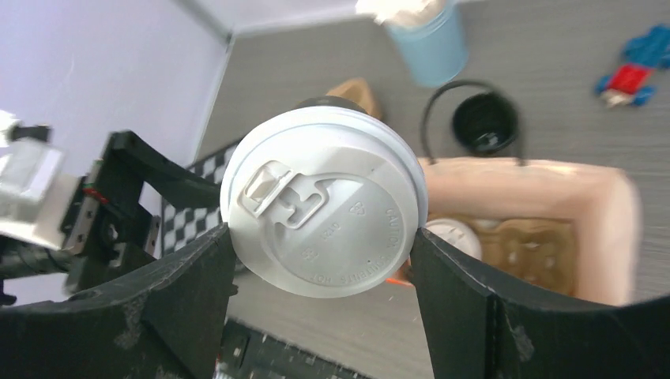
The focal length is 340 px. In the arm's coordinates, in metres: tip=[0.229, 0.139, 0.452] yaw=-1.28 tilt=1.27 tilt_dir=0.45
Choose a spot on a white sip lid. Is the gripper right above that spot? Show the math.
White sip lid: at (324, 193)
Where the gripper would land: (323, 235)
Error right in the picture: about 0.012 m
Error up in the picture: about 0.009 m
Picture right, in the arm's axes = (cos(yaw), sin(yaw)) = (cos(-1.28), sin(-1.28)) = (0.287, -0.958)
Picture up, in the arm's axes = (-sin(yaw), cos(yaw)) = (0.958, 0.287)
Move = error right * picture right + error up * picture up = 0.012 * (0.287, -0.958) + 0.009 * (0.958, 0.287) = (0.012, -0.009) m
New position = tip + move = (0.229, 0.139) + (0.012, -0.009) = (0.241, 0.130) m
Length of the move = sqrt(0.012^2 + (-0.009)^2) = 0.015 m
Lined up (within 0.02 m)? 0.015 < 0.02, so yes
